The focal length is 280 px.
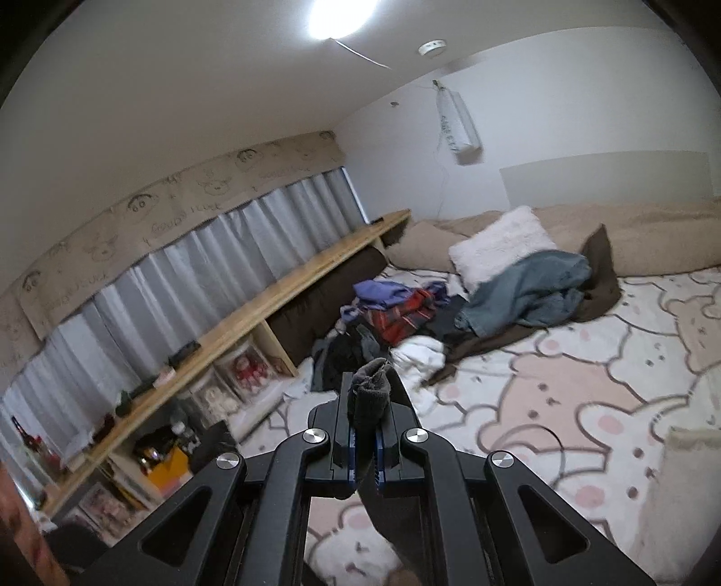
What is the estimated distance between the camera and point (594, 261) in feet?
2.238

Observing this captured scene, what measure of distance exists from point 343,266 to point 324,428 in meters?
1.077

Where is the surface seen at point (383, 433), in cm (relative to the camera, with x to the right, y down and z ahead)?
(0.7, 4.2, 8.8)

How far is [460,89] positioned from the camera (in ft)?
2.945

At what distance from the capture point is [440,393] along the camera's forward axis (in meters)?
0.701

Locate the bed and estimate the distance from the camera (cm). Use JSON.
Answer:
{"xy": [586, 388], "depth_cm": 46.3}

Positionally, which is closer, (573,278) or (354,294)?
(573,278)

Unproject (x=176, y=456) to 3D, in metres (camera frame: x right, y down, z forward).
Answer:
(-0.599, 0.469, 0.649)

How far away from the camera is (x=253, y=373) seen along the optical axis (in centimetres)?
92.4

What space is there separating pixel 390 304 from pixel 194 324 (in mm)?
769

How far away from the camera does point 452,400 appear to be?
2.159ft

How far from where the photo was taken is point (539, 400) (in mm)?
516

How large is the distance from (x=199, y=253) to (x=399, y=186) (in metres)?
1.064

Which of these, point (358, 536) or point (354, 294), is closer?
point (358, 536)

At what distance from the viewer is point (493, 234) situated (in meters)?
0.905

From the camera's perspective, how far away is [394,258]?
125.9cm

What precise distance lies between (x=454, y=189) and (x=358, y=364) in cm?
99.2
